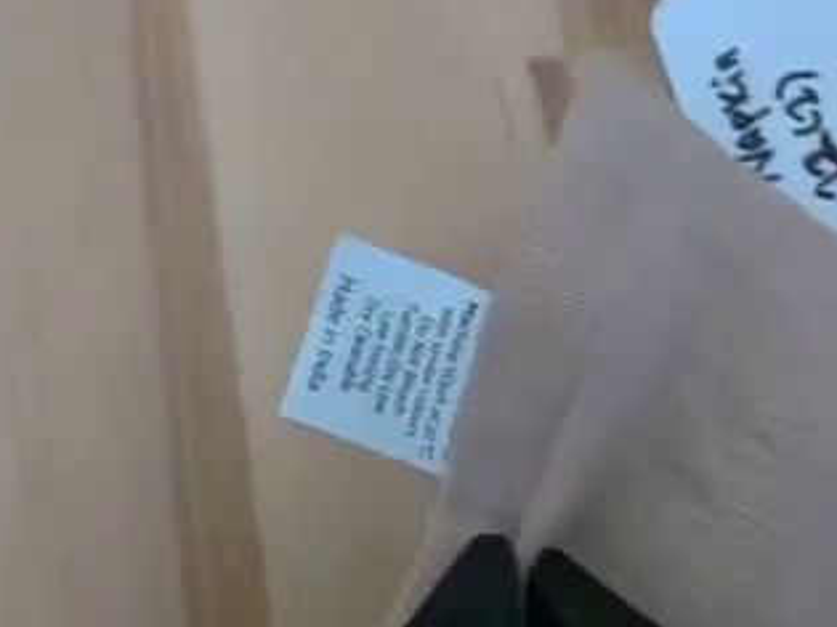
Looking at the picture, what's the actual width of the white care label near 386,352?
A grasp on the white care label near 386,352 requires a jaw opening of about 2.1 cm.
